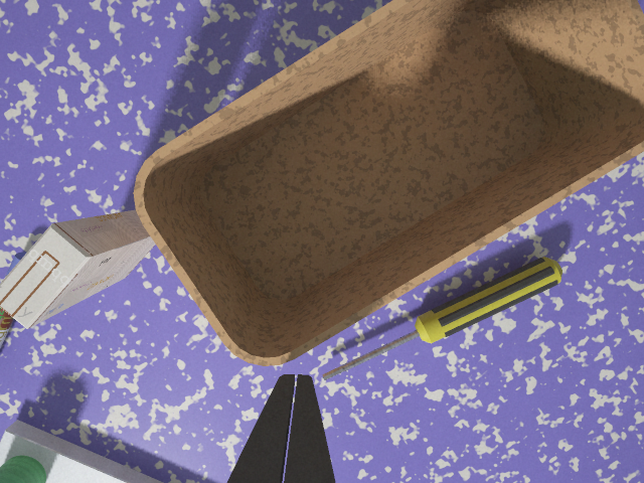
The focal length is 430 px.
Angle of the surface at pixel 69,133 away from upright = 90°
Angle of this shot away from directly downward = 8°
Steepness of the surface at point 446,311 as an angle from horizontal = 53°
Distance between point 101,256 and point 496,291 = 6 inches
